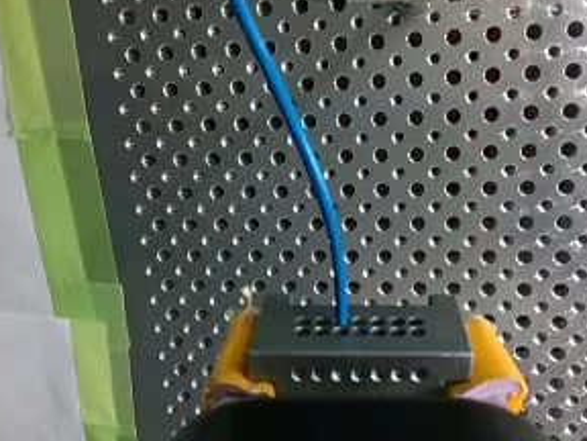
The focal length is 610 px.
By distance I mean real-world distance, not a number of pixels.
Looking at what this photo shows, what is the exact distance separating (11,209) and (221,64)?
173 mm

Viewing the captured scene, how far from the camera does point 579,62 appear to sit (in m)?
0.306

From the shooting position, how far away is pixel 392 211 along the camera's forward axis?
35.1 centimetres

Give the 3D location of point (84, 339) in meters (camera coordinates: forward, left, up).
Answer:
(0.430, 0.141, -0.081)

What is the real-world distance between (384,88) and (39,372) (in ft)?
1.021

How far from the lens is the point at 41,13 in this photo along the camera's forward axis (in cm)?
37.2

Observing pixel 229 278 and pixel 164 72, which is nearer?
pixel 164 72

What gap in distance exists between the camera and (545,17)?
305mm

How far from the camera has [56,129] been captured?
391 millimetres

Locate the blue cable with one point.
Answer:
(310, 156)

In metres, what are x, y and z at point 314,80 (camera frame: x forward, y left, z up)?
(0.342, -0.012, 0.077)

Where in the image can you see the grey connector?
(359, 346)

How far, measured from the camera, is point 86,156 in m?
0.391

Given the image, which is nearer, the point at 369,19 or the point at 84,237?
the point at 369,19

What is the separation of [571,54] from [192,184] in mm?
223

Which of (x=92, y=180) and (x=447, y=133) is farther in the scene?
(x=92, y=180)

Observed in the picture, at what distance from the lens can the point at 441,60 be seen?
0.323 m

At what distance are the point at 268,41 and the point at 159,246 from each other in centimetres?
14.3

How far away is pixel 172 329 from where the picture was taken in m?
0.410
